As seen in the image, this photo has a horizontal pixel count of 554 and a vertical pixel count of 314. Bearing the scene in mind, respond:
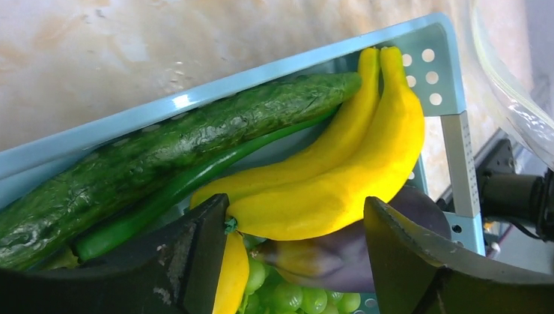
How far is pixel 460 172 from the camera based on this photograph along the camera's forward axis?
20.5 cm

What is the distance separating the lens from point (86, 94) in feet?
0.53

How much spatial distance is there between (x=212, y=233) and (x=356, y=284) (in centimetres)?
8.9

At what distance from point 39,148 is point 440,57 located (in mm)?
186

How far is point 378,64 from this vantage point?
191 mm

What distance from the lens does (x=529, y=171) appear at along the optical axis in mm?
488

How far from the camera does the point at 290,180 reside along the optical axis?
159 millimetres

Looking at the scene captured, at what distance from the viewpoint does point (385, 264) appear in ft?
0.36

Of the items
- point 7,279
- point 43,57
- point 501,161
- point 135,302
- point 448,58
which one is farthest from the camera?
point 501,161

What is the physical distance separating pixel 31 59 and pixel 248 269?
0.14 m

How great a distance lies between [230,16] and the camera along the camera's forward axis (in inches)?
7.98

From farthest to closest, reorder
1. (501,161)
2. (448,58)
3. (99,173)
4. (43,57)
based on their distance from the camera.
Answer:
1. (501,161)
2. (448,58)
3. (43,57)
4. (99,173)

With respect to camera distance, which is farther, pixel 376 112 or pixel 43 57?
pixel 376 112

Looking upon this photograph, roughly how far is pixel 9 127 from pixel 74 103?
27 millimetres

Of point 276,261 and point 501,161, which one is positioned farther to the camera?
point 501,161

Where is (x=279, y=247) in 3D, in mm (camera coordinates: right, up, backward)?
(2, -46, -163)

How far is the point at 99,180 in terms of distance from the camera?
0.13 m

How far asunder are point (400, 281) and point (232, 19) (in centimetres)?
17.7

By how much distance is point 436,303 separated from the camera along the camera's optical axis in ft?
0.23

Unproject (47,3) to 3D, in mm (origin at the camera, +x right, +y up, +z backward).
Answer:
(-104, 70, -152)

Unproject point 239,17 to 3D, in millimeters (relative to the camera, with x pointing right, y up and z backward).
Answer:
(-24, 88, -206)

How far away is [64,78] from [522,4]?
0.60m
